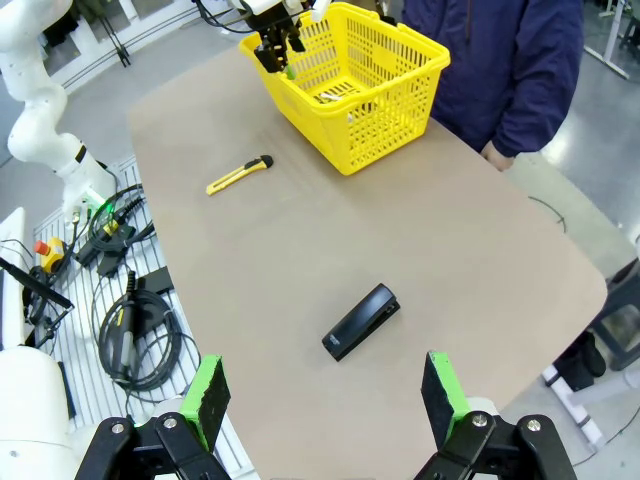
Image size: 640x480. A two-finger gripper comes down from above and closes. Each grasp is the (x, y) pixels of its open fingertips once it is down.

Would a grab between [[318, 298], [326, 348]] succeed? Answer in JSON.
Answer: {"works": false, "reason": "finger_hits_object"}

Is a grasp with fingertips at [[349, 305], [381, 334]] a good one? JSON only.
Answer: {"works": true}

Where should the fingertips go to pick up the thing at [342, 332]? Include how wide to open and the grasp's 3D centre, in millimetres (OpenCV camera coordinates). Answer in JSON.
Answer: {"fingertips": [[336, 319], [388, 325]], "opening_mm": 71, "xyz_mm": [56, 100, 482]}

